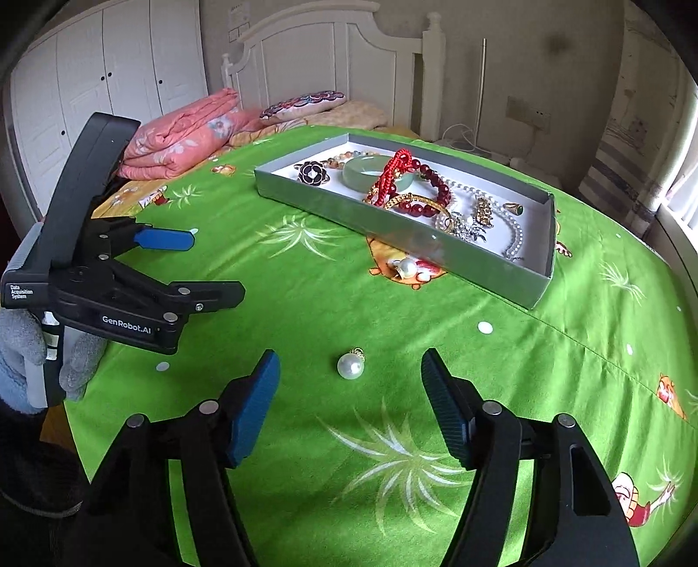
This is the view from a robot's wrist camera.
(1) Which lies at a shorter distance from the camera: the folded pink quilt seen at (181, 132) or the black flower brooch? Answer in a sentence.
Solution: The black flower brooch is closer to the camera.
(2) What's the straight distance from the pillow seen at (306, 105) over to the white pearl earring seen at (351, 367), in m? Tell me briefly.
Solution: Somewhere around 1.046 m.
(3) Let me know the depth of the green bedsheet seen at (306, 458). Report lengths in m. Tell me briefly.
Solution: 0.107 m.
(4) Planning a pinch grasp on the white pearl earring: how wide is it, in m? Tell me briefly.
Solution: Roughly 0.016 m.
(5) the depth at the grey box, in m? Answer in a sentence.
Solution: The grey box sits about 0.194 m away.
